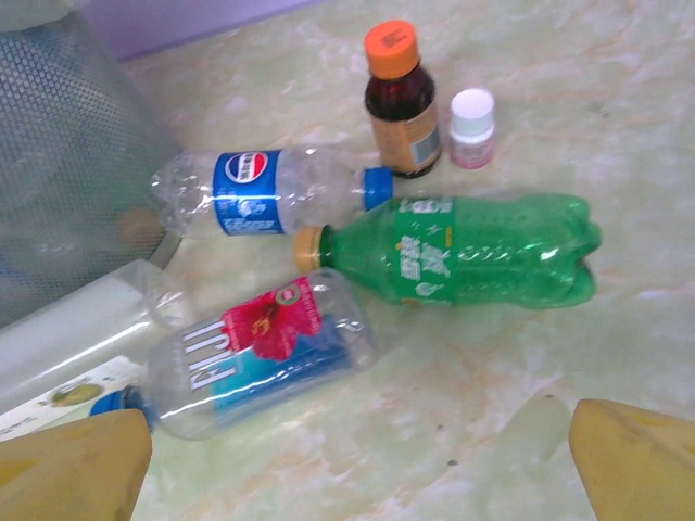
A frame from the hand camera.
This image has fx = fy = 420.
[request] Is there more horizontal room between the green bottle at (x=467, y=250) and the right edge of the photo than between it and the left edge? Return JSON.
[reply] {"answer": "no"}
[request] Sweeping a sheet leftward across the whole view, which ends up covered first: the brown orange-capped vial at (x=400, y=103) or the Fiji bottle at (x=261, y=353)? Return JSON.
[reply] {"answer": "the brown orange-capped vial"}
[request] Would moving the green bottle at (x=467, y=250) a bit to the left, as the camera sees it, bring it sideways closer to the Fiji bottle at (x=261, y=353)? Return JSON.
[reply] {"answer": "yes"}
[request] If you push the Pepsi bottle at (x=261, y=193) sideways from its right side, as seen from the camera, does it move toward the gripper or away from the gripper? Return JSON.
[reply] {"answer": "away from the gripper"}
[request] To approach the Pepsi bottle at (x=261, y=193) from its side facing away from the gripper, should you come in from the left or right, in the camera's view? Return JSON.
[reply] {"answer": "left"}
[request] Rotating the image by a half turn, which half holds the tiny white-capped vial at (x=472, y=128), left or right? Return JSON.
[reply] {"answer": "left"}
